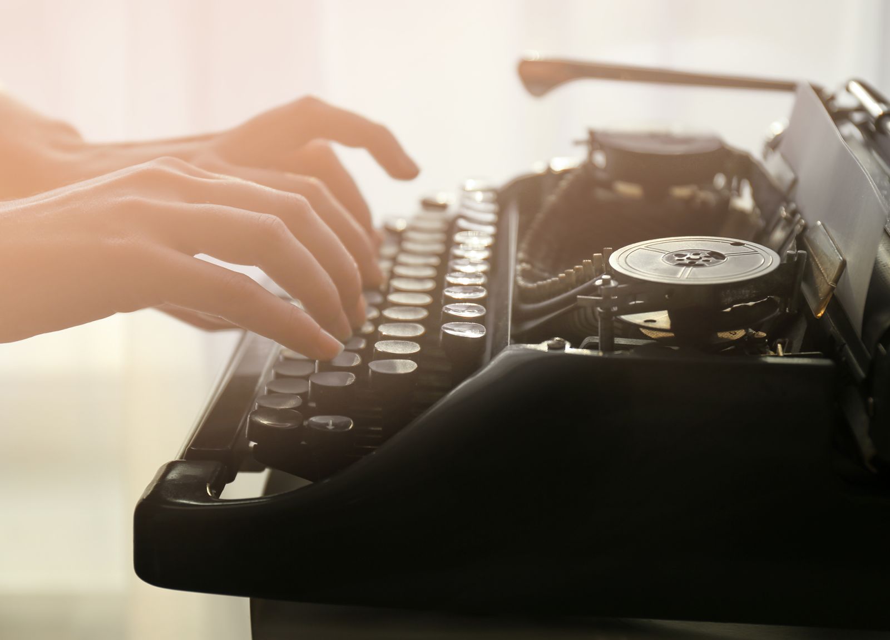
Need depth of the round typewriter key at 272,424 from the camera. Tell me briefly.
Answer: Maybe 35.5 cm.
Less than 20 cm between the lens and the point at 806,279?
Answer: No.
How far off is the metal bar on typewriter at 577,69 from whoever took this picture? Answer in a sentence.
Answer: It's roughly 53.5 cm from the lens.
